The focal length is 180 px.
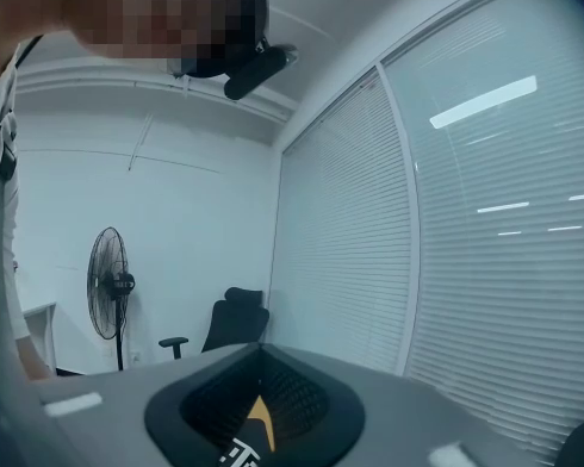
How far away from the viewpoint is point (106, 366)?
0.797 m

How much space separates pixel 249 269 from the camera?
65.10 inches

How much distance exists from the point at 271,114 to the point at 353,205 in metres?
1.358

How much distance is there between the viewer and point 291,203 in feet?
4.652

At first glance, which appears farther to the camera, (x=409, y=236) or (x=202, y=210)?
(x=202, y=210)

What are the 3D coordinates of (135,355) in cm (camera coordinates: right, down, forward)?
(-133.5, 104.7, 97.8)

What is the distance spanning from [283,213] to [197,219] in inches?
30.22

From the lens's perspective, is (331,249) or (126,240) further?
(126,240)

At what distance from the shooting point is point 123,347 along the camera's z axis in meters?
0.938

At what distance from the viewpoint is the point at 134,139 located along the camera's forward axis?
1244mm

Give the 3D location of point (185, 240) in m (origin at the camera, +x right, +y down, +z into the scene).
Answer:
(-0.921, 0.040, 1.393)

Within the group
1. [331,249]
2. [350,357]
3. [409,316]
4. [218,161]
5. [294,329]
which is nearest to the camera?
[409,316]

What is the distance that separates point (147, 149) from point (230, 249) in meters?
1.269

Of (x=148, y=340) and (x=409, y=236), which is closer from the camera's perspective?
(x=409, y=236)

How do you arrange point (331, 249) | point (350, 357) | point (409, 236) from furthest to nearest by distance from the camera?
1. point (331, 249)
2. point (350, 357)
3. point (409, 236)

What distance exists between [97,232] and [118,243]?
0.259 m

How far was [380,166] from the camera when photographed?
78.0 centimetres

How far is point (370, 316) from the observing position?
67.3cm

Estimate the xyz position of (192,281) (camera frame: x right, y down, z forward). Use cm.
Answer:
(-86.0, 41.1, 137.0)

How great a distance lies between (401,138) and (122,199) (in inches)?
77.00

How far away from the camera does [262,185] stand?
1856 millimetres

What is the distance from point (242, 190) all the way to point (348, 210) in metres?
1.173

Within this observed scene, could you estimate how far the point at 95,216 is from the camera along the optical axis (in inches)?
39.54
